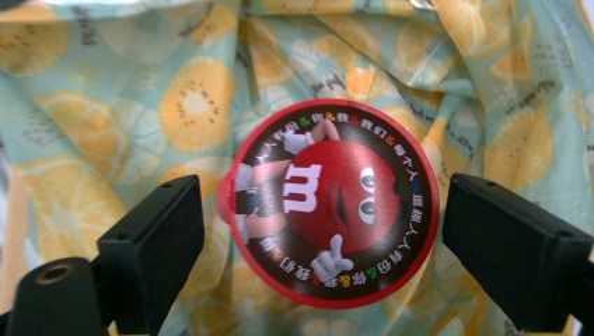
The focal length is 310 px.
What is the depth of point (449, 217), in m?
0.094
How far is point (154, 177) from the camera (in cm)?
15.1
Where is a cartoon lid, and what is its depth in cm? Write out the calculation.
Pixel: (328, 205)
Edge pixels: (258, 128), (408, 278)
Apparent span = sqrt((408 - 258)^2 + (278 - 128)^2) = 212 px
Real span: about 6.2 cm
Depth = focal length * real span / apparent span = 310 * 6.2 / 212 = 9.1 cm
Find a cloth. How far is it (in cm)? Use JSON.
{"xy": [143, 81], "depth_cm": 15.6}
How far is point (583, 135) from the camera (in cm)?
11.0
